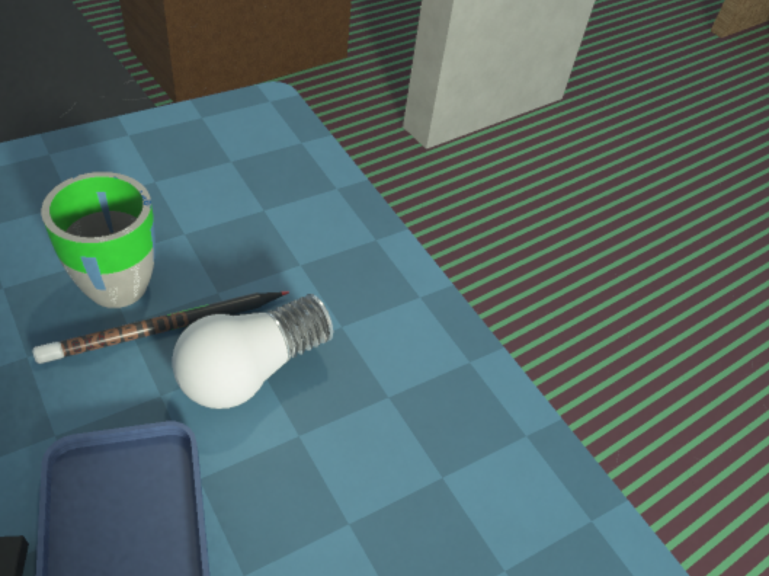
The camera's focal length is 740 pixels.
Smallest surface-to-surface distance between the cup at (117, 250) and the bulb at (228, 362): 1.7 inches
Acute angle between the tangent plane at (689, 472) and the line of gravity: 90 deg
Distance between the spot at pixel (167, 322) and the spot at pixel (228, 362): 2.6 inches
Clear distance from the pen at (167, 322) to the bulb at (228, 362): 0.9 inches
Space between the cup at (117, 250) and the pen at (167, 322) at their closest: 0.6 inches
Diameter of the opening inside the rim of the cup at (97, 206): 1.7 inches
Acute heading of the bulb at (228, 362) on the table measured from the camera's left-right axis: 35 deg
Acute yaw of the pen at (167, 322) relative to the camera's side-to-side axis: 24 deg
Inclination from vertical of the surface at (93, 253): 1 deg
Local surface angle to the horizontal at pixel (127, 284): 78 deg
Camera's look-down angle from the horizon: 48 deg
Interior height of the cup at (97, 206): 2.1 inches
